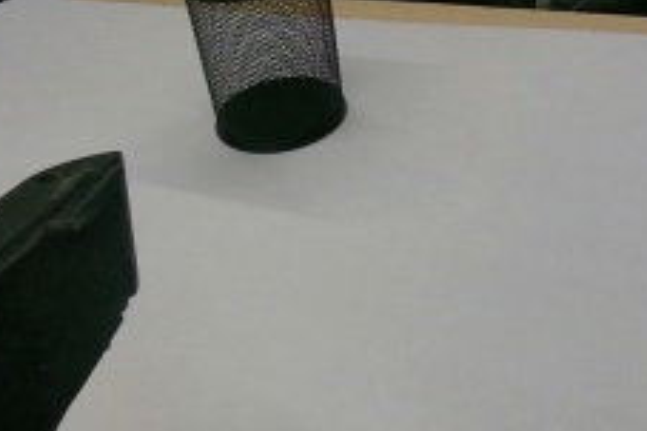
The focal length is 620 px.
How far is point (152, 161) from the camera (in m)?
0.37
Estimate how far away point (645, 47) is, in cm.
42.8
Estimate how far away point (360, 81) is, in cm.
42.6
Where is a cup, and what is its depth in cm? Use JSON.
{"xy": [272, 49], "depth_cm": 33.0}
